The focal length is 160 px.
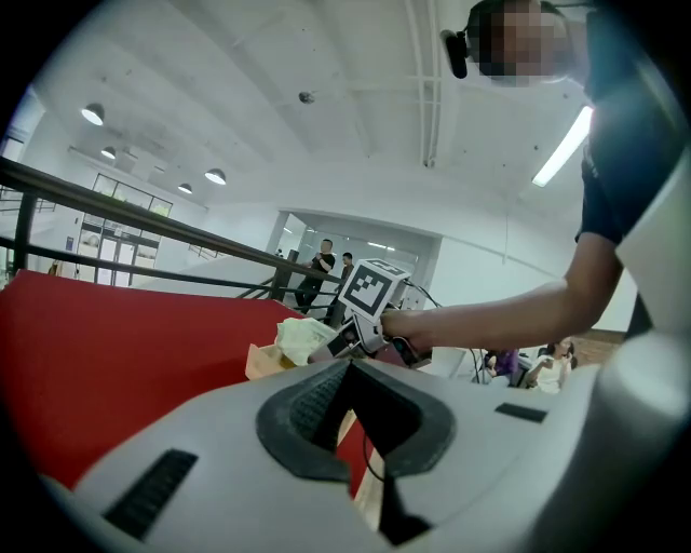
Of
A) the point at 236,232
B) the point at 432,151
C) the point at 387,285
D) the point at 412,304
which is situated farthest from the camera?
the point at 236,232

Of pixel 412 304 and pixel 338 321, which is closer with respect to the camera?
pixel 338 321

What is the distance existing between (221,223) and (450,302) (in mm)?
6681

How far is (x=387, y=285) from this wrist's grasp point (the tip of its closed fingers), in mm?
103

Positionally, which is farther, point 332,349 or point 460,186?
point 460,186

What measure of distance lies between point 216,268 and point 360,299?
8.056 ft

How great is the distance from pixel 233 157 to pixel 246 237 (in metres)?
2.602

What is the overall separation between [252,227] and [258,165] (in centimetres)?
204.5

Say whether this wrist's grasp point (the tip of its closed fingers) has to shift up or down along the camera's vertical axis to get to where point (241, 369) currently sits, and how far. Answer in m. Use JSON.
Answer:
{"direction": "down", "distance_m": 0.166}

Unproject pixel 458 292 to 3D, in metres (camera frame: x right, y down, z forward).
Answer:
(1.708, 0.249, 2.214)

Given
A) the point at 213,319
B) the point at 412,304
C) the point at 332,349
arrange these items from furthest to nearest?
1. the point at 412,304
2. the point at 213,319
3. the point at 332,349

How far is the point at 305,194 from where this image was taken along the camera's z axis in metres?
3.384

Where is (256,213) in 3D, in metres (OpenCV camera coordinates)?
(-2.515, -1.747, 4.031)

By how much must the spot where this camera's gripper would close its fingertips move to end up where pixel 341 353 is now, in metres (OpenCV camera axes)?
(-0.015, 0.057, 0.108)

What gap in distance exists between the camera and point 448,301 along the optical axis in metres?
2.242

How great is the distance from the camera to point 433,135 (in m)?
1.799

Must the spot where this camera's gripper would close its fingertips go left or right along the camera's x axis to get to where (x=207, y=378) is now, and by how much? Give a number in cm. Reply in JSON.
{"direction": "left", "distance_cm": 28.6}

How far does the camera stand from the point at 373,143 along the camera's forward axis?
8.874 ft

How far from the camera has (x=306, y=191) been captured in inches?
133.43

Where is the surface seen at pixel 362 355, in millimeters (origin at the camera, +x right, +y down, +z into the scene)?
(22, 116, 221)

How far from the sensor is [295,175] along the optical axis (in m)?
3.577

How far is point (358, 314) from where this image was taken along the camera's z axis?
0.212 meters

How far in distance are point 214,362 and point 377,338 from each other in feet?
1.226

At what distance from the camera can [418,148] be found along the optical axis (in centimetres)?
240.8

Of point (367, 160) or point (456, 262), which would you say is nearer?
point (456, 262)

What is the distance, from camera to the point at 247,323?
55.4 cm

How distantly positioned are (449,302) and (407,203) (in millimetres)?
1799
